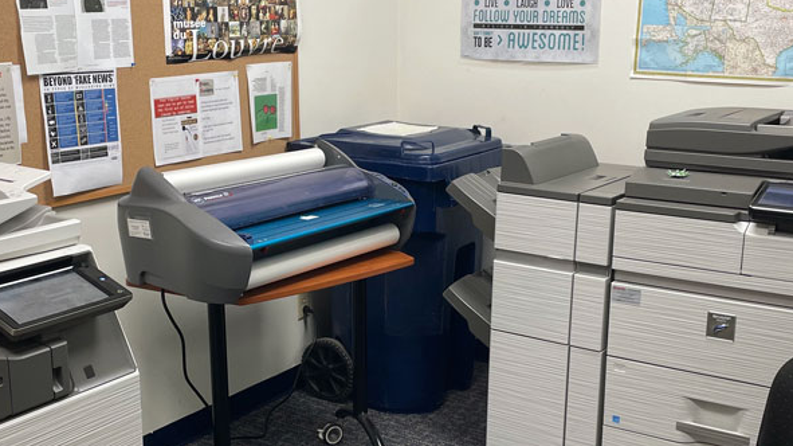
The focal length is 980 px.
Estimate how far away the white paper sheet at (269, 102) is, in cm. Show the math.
Opposite edges: (268, 62), (274, 140)
Physical span ≈ 27.6 cm
Span in pixels = √((274 − 268)² + (140 − 62)²) = 78 px
Distance from the camera = focal length × physical span / span in pixels = 980 × 27.6 / 78 = 346.8 cm
